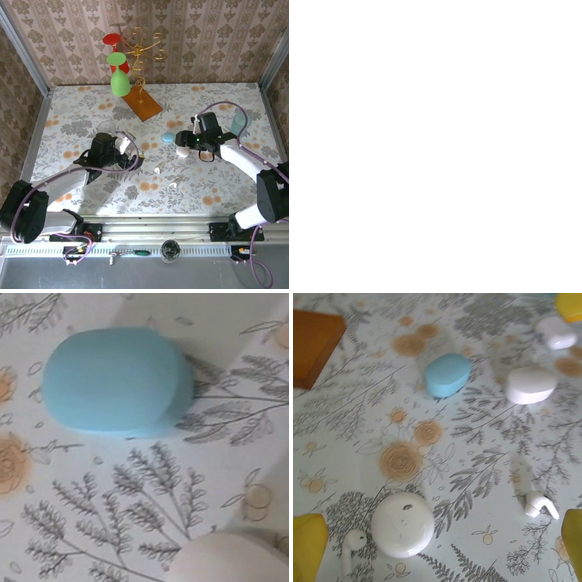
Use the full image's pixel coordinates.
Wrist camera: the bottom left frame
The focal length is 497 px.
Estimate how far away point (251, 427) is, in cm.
18.4
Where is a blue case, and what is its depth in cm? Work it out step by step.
Location: (117, 379)
Edge pixels: (42, 381), (193, 381)
Span in the image = 193 − 42 = 151 px
Real span ≈ 6.0 cm
Depth = focal length × real span ÷ span in the image = 497 × 6.0 ÷ 151 = 19.7 cm
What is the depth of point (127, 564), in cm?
20.3
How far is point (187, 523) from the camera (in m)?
0.192
